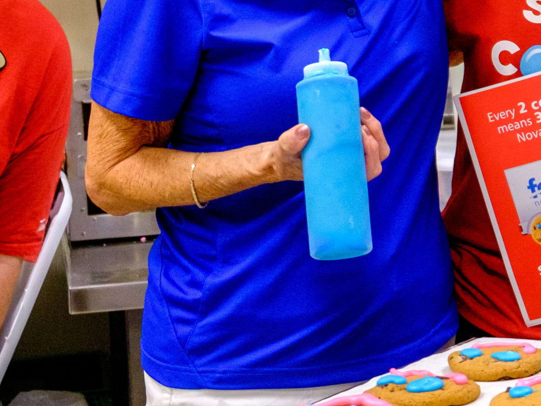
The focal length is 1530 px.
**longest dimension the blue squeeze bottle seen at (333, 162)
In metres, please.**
0.210

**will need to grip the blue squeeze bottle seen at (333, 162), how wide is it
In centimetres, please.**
6.1

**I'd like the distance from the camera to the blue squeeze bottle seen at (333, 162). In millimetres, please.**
1544

